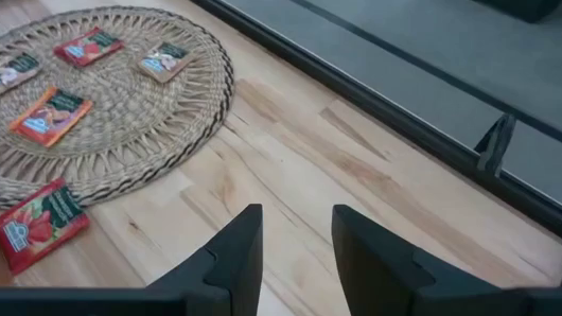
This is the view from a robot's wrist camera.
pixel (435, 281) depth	0.062 meters
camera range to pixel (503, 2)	2.358 meters
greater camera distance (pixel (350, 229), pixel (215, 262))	pixel (350, 229)
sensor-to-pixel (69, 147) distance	0.374 meters
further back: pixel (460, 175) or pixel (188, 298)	pixel (460, 175)
